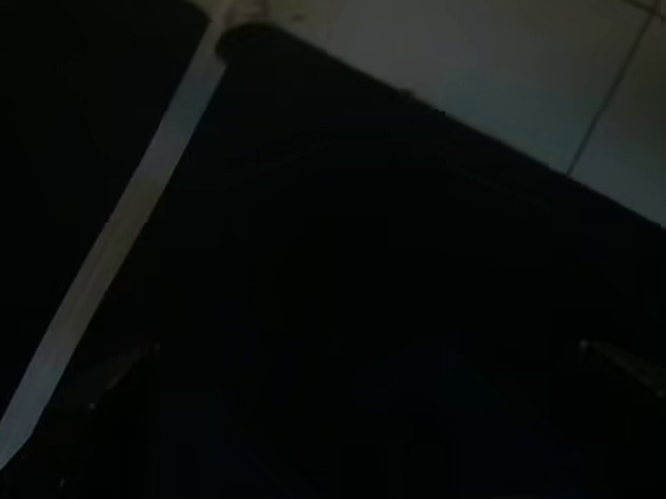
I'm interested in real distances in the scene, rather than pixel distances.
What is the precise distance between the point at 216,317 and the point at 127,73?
9.52 inches

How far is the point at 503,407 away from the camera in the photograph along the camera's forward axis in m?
0.60

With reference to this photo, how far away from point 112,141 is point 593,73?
0.45 meters

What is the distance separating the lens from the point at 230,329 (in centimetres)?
62.1

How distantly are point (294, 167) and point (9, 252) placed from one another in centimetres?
27.3

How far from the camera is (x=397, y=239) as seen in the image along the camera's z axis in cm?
63.0

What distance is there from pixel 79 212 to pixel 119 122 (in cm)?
9.1

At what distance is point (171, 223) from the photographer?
0.64m

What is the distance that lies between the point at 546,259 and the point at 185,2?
0.41 m

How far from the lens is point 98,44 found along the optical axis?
2.178 ft

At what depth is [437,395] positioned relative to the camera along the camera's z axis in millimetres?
606

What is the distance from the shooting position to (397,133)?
0.65 metres

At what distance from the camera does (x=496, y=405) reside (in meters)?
0.60

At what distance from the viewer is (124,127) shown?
65.2 centimetres

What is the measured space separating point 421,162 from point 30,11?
1.293 feet

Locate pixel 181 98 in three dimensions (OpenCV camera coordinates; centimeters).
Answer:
(-13.9, -13.9, 65.4)

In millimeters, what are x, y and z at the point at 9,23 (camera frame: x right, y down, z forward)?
(-304, -212, 669)

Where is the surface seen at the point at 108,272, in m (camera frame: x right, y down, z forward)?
(-0.203, 0.021, 0.632)
